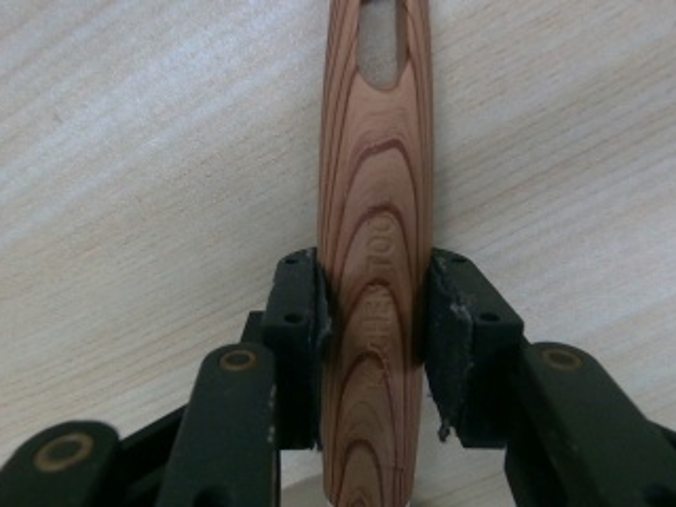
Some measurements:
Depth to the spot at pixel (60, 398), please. Measured from the camera, the spot at pixel (60, 398) is 142mm away.
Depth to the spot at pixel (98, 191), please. Measured from the camera, the spot at pixel (98, 191) is 122mm away.
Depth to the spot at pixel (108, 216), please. Measured from the camera, the spot at pixel (108, 216) is 125mm away.
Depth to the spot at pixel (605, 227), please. Measured from the camera, the spot at pixel (605, 227) is 125mm away.
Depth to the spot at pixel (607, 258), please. Measured from the camera, the spot at pixel (607, 258) is 128mm away.
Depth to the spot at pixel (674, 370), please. Measured from the camera, the spot at pixel (674, 370) is 139mm away.
